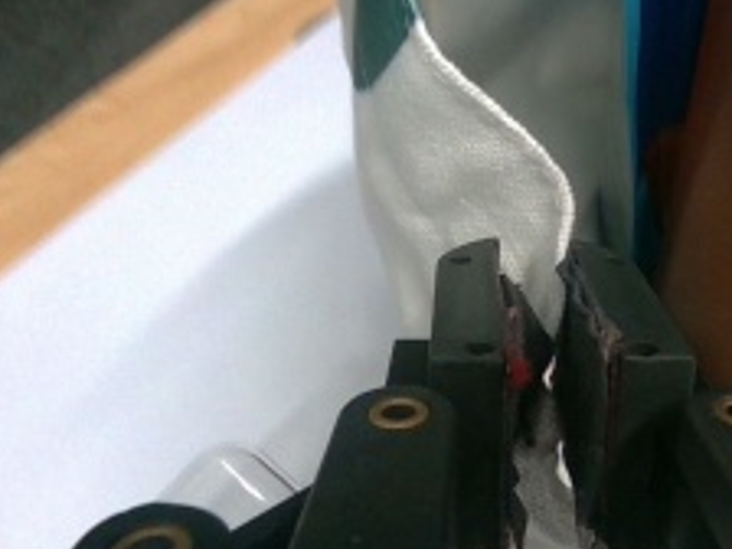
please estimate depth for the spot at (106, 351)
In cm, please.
roughly 30.1 centimetres

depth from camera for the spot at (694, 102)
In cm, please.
roughly 14.6 centimetres

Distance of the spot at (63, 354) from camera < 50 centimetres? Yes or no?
yes

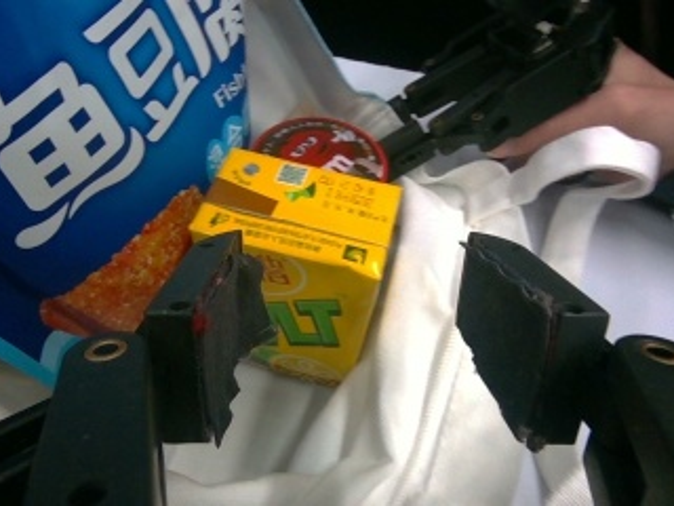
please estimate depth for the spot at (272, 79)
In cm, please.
roughly 23.2 centimetres

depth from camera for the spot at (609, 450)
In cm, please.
roughly 7.2 centimetres

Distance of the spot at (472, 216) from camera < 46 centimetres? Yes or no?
yes

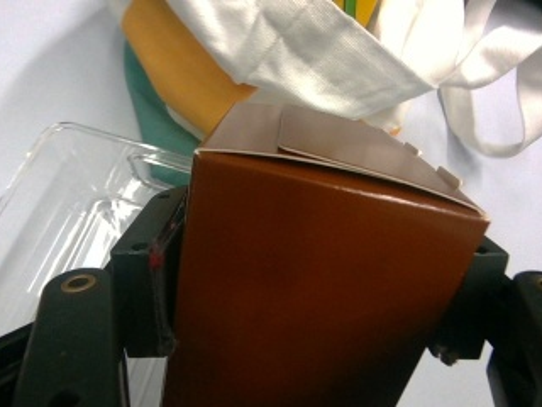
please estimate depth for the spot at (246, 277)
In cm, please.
roughly 7.2 centimetres

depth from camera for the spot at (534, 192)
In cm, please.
roughly 29.0 centimetres

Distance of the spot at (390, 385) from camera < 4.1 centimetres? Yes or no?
no

